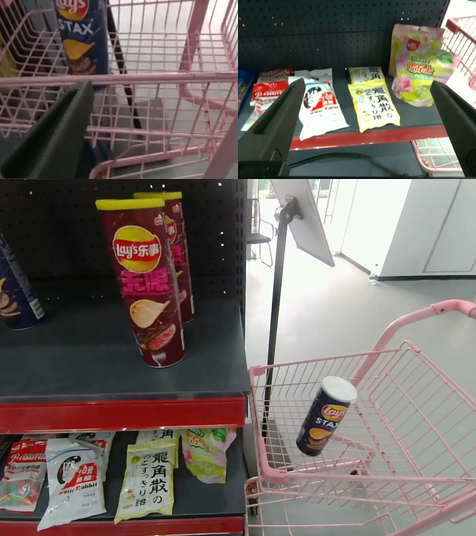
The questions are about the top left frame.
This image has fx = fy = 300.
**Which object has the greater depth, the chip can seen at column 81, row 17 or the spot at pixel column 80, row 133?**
The chip can seen at column 81, row 17.

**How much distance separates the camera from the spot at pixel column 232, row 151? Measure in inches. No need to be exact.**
13 in.

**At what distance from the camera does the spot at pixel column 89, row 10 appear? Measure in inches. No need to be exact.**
15 in.

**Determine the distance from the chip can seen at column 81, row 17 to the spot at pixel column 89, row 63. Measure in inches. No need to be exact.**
3 in.

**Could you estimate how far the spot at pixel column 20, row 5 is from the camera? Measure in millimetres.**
595 mm.

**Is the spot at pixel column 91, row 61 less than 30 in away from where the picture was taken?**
Yep.

